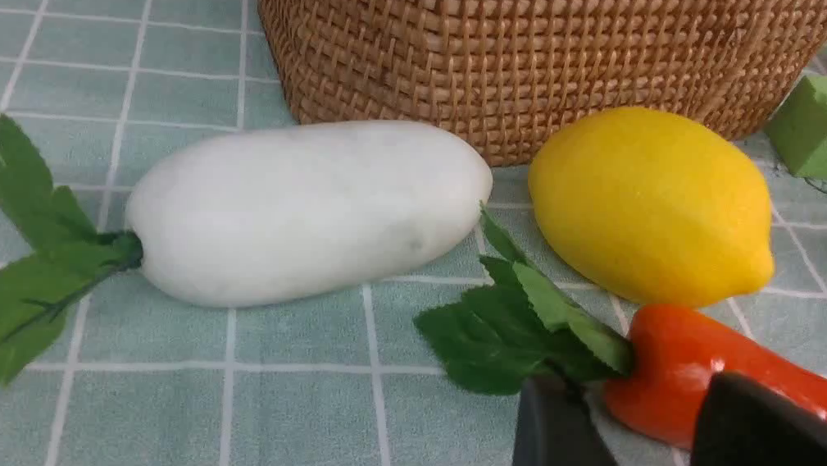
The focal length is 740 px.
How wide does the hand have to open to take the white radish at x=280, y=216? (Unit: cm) about 5.6 cm
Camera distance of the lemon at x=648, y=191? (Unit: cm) about 24.6 cm
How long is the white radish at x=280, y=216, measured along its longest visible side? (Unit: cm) about 12.2 cm
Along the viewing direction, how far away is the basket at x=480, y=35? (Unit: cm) about 27.1 cm
